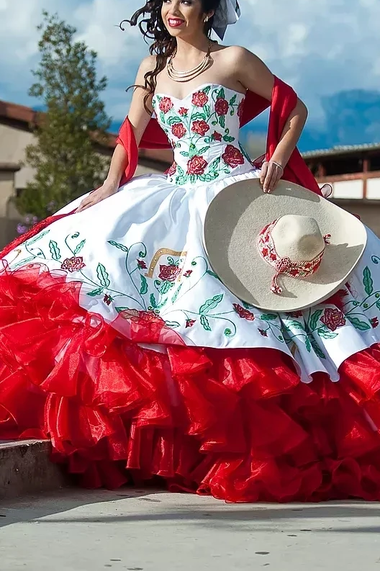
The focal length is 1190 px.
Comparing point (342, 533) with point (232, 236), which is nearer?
point (342, 533)

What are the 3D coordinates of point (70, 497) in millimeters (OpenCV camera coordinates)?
(-427, 755, 4272)

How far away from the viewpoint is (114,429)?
13.7 feet

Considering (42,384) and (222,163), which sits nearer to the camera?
(42,384)

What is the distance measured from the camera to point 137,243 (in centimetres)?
456

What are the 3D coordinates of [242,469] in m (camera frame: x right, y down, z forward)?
(0.19, 0.65, 4.21)

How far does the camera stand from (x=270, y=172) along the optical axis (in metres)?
4.83

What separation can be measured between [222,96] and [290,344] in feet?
3.92

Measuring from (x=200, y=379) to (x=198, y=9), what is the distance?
1726 millimetres

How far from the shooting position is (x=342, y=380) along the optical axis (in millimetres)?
4275

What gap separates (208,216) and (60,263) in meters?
0.61

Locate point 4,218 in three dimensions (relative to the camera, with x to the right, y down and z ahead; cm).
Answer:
(-306, -111, 1966)

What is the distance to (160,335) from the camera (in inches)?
166

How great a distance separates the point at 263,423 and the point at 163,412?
1.14 feet

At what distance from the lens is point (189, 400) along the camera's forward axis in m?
4.09

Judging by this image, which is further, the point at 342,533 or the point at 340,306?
the point at 340,306

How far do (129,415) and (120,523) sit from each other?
17.7 inches

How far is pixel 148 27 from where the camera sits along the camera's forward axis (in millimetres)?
5153

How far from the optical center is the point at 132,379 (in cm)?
411

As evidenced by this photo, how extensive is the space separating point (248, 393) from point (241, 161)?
1.23m

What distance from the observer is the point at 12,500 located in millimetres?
4151
